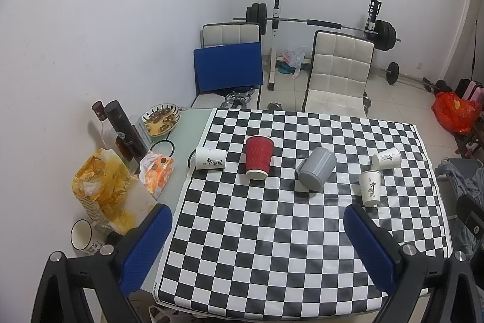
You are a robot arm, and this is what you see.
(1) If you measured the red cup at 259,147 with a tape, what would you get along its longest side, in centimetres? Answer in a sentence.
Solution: At its longest, the red cup at 259,147 measures roughly 12.7 centimetres.
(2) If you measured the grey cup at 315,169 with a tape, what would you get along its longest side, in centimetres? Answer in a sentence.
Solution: At its longest, the grey cup at 315,169 measures roughly 12.3 centimetres.
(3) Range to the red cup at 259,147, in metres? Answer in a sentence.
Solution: Relative to the camera, the red cup at 259,147 sits at a depth of 0.612 metres.
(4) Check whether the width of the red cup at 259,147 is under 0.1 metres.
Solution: yes
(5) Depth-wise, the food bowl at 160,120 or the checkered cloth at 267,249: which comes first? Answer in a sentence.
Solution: In the comparison between the food bowl at 160,120 and the checkered cloth at 267,249, the closer to the camera is the checkered cloth.
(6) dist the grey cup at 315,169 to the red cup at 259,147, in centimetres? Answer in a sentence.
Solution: A straight line from the grey cup at 315,169 to the red cup at 259,147 would be 17.1 centimetres long.
